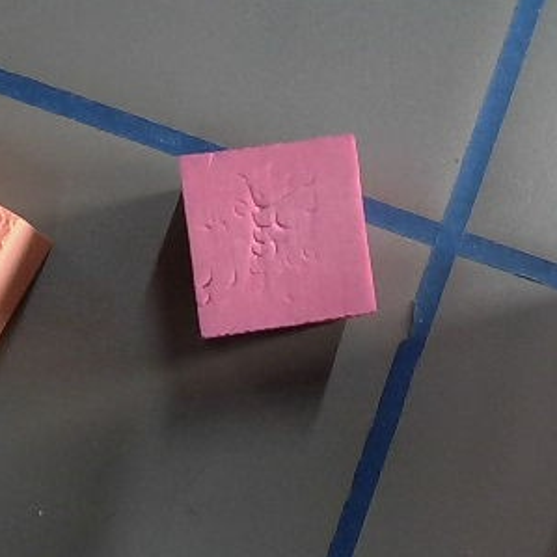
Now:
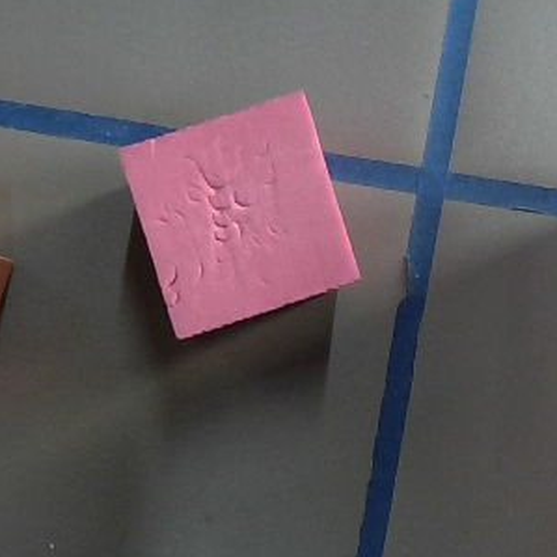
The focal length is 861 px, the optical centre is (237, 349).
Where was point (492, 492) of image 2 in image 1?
[456, 531]
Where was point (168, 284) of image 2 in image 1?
[202, 285]
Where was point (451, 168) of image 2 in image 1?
[468, 228]
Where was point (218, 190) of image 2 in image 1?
[262, 209]
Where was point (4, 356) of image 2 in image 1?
[28, 328]
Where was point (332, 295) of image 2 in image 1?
[342, 324]
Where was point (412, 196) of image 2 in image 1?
[428, 247]
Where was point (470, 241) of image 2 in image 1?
[473, 297]
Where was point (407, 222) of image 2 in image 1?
[419, 270]
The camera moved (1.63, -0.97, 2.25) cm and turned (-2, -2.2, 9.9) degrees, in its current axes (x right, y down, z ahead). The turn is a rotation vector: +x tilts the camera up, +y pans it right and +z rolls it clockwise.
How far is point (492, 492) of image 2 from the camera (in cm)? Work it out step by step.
Match in image 1: (456, 531)
Lens distortion: small
Corrected for the turn = (456, 531) rotated by (2, 2.2, -9.9) degrees = (516, 459)
Parallax in y = 459 − 492 = -33 px
Pixels from centre = 459 − 349 = 110 px
Depth = (focal length × move down − pixels from centre × move ahead) ÷ parallax = (861 × (-0.97) − 110 × 2.25) ÷ (-33) = (-835.17 − 247.5) ÷ (-33) = -1082.67 ÷ (-33) = 32.8 cm
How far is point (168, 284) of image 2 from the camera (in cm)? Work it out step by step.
Match in image 1: (202, 285)
Lens distortion: small
Corrected for the turn = (202, 285) rotated by (2, 2.2, -9.9) degrees = (222, 259)
Parallax in x = 222 − 168 = 54 px
Pixels from centre = 222 − 237 = -15 px
Depth = (focal length × move right − pixels from centre × move ahead) ÷ parallax = (861 × 1.63 − (-15) × 2.25) ÷ 54 = (1403.43 − (-33.75)) ÷ 54 = 1437.18 ÷ 54 = 26.6 cm
